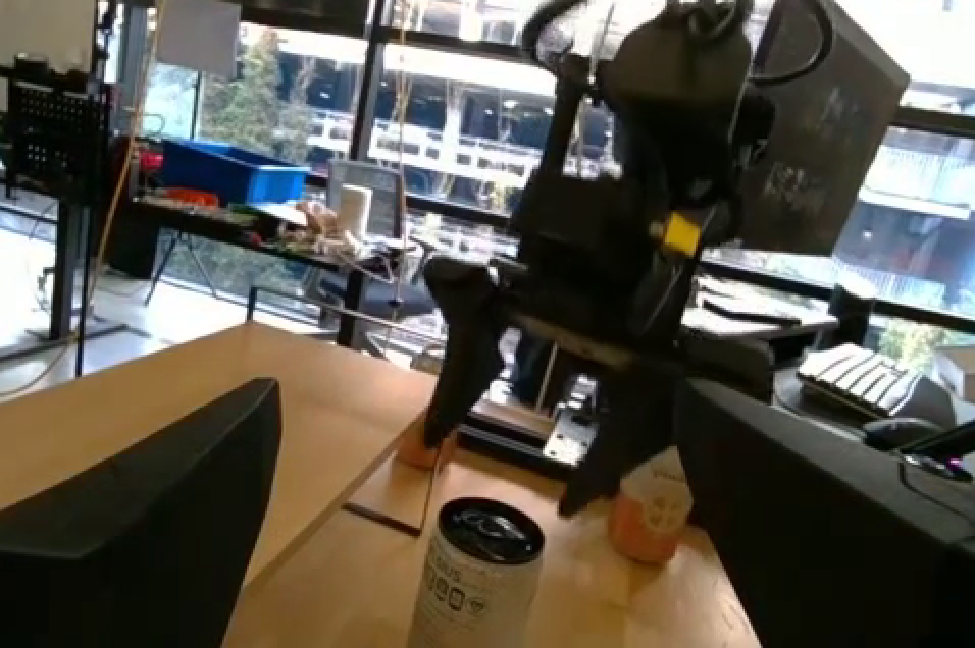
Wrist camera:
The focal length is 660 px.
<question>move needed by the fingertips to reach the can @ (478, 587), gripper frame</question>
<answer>right: 1.9 centimetres, down: 17.5 centimetres, forward: 13.9 centimetres</answer>
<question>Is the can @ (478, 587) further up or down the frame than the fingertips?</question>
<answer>down</answer>
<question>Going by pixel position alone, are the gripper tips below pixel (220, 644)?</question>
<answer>no</answer>
